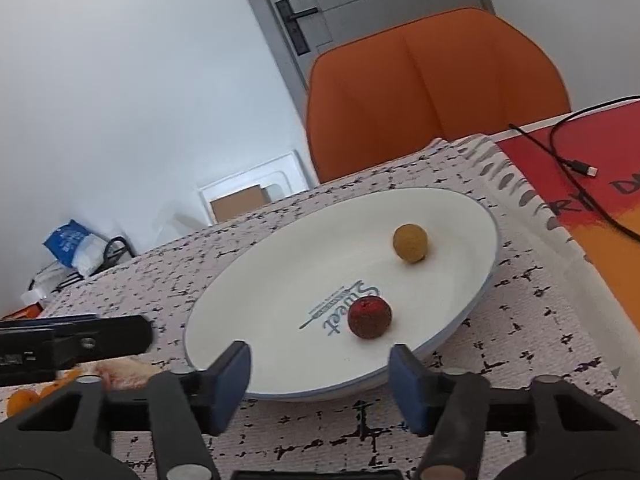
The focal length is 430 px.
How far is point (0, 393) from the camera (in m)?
0.381
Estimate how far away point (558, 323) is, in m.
0.196
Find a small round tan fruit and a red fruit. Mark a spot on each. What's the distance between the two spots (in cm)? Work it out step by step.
Small round tan fruit: pixel (409, 240), depth ≈ 28.6 cm
Red fruit: pixel (370, 314), depth ≈ 24.0 cm
Offset across the image ≈ 5.3 cm
Depth offset = 28.6 − 24.0 = 4.6 cm
Straight-line distance = √(offset across the image² + depth offset²) = √(5.3² + 4.6²) = 7.0 cm
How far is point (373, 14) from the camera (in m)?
1.477
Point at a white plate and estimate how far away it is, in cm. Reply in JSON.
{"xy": [283, 298], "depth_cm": 32.0}
